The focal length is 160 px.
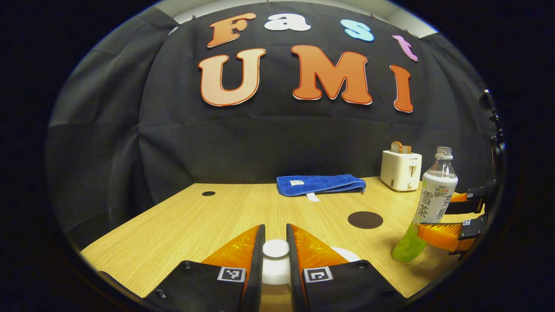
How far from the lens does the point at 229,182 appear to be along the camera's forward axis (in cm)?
67.8

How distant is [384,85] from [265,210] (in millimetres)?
765

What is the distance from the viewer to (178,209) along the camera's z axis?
0.384 meters

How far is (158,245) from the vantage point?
0.634ft

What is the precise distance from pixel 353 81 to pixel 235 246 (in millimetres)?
724

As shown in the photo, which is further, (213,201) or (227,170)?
(227,170)

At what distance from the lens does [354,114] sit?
0.564 m

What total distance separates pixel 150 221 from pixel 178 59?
0.801m

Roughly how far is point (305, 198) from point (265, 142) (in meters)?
0.305

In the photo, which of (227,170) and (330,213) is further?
(227,170)

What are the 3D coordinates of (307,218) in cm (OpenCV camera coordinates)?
(8.1, 19.1, 38.0)

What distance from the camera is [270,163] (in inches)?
26.03

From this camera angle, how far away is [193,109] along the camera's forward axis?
0.575 m

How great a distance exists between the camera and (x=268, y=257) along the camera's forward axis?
0.092 metres

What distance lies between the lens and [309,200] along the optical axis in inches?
19.79

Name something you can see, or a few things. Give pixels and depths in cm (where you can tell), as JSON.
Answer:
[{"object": "bottle", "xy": [431, 204]}, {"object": "wooden table", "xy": [196, 220], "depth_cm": 33.7}, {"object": "white teacup lid", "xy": [274, 268], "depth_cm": 8.1}, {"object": "round dark coaster", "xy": [365, 219], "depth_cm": 32.3}, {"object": "folded blue towel", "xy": [321, 184], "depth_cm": 58.2}]

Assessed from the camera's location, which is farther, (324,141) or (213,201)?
(324,141)

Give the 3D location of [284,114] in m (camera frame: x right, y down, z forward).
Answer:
(0.029, -0.192, 0.608)
